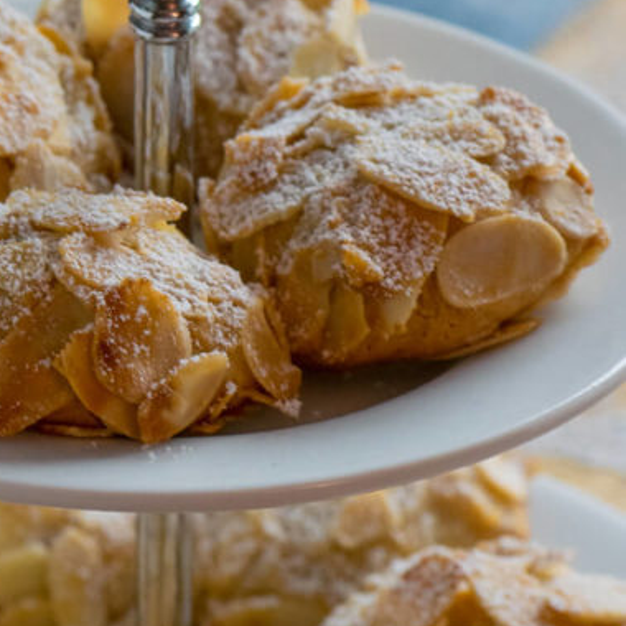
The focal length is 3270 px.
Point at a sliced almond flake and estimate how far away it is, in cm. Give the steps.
Pixel: (430, 175)
Edges: (356, 147), (506, 203)
Apparent size = √((506 - 356)² + (203 - 147)²) = 160 px
Actual size ≈ 2.5 cm
Distance = focal length · actual size / apparent size = 3270 · 2.5 / 160 = 51.1 cm
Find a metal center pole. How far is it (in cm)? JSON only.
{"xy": [158, 158], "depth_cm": 52.7}
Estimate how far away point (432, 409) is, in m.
0.479
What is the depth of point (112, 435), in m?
0.482
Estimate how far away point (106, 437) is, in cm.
48.2
